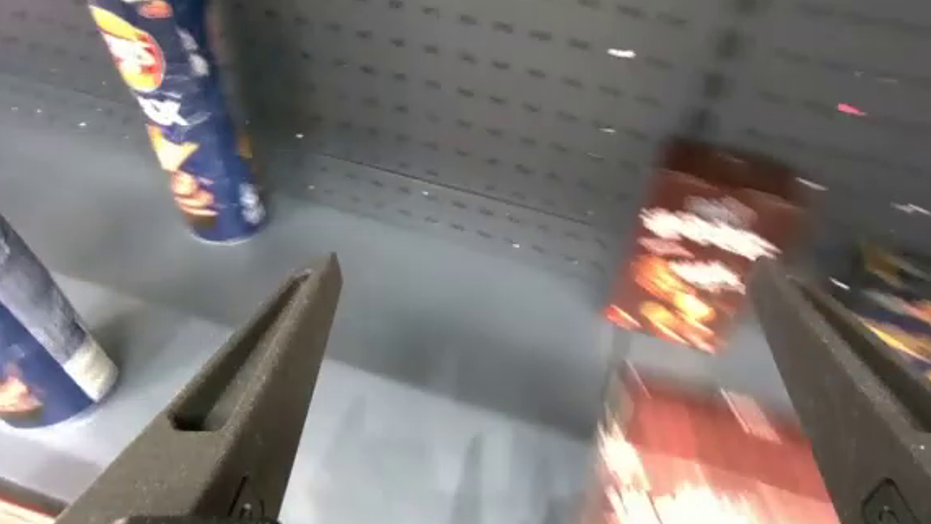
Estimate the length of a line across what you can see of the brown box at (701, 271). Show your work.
Actual size: about 15.9 cm
Opposite edges: (679, 341), (741, 154)
Apparent size = sqrt((741 - 679)^2 + (341 - 154)^2) = 197 px
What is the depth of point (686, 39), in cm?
36.7
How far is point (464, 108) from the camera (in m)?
0.45
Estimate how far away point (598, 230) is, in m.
0.49
